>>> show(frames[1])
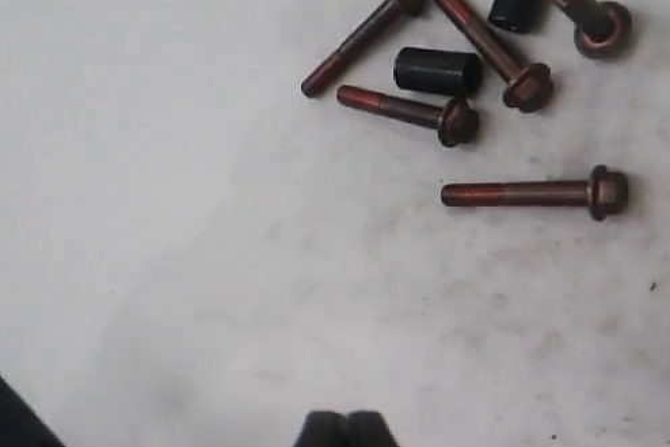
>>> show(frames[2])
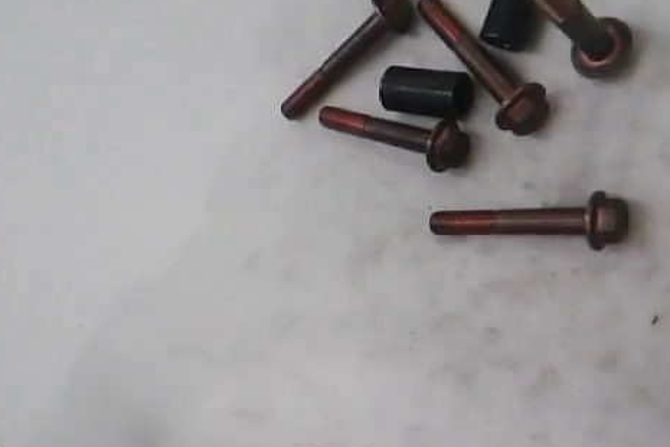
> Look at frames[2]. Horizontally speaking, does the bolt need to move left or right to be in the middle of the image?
left
